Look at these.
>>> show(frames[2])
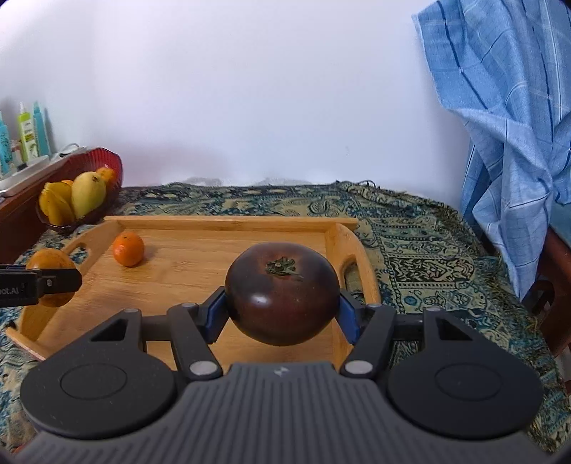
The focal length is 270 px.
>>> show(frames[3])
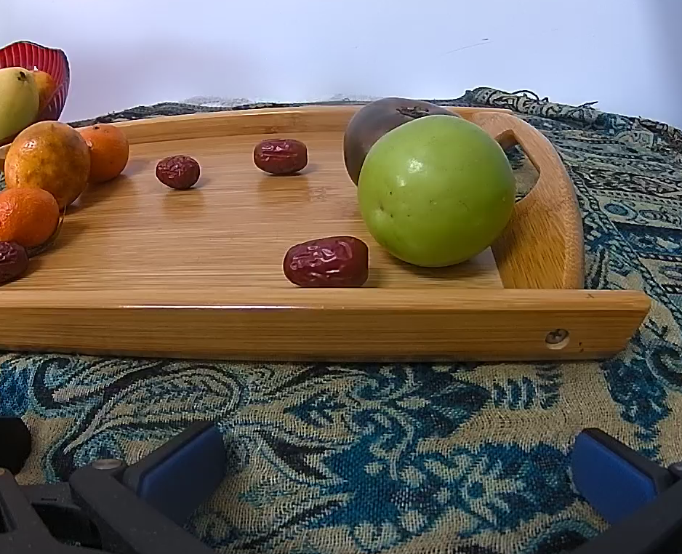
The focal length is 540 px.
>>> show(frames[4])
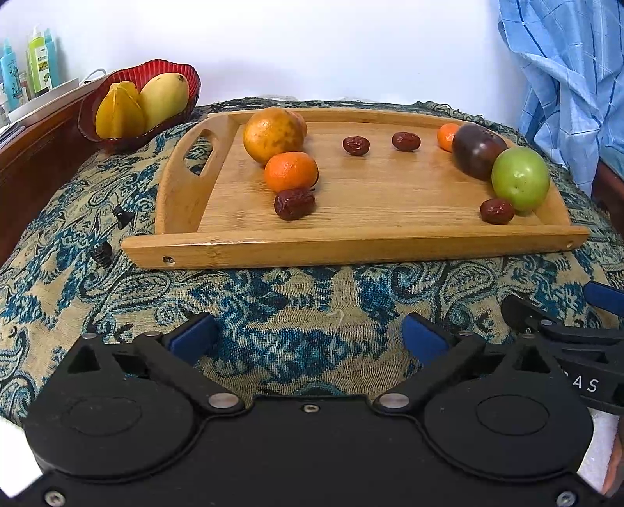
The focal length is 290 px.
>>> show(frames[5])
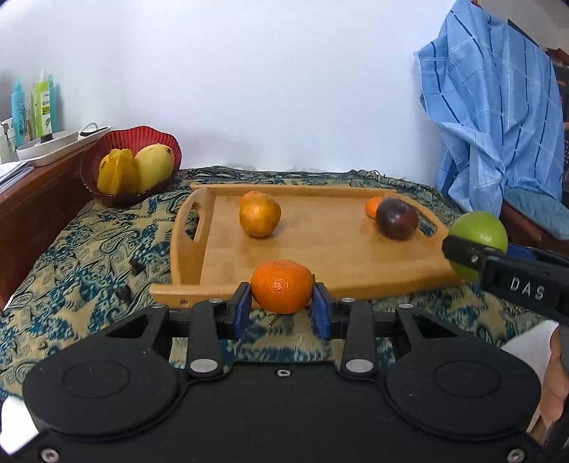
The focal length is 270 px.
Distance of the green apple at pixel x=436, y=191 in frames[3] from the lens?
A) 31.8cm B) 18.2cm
B)
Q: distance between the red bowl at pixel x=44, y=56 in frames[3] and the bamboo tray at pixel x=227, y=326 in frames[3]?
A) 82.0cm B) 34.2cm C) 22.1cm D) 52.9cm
D)
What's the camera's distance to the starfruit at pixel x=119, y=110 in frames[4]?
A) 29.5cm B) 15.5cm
A)
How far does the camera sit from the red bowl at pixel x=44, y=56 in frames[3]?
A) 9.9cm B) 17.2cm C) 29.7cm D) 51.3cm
D)
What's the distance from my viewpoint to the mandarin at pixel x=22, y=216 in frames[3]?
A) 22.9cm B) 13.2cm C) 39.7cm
A)
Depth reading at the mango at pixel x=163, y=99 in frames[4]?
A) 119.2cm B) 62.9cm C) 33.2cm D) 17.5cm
C)
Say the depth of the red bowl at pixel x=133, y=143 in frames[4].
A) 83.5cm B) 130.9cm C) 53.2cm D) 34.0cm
D)
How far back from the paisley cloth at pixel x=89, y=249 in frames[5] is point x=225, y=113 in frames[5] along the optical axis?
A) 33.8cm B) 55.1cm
A)
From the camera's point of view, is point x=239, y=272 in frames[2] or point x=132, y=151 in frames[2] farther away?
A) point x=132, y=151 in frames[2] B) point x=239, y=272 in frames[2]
A)
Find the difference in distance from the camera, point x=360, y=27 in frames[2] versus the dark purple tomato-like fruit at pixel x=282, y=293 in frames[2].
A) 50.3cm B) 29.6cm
B)
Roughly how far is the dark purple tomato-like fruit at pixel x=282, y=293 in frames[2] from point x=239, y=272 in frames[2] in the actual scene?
2.4cm
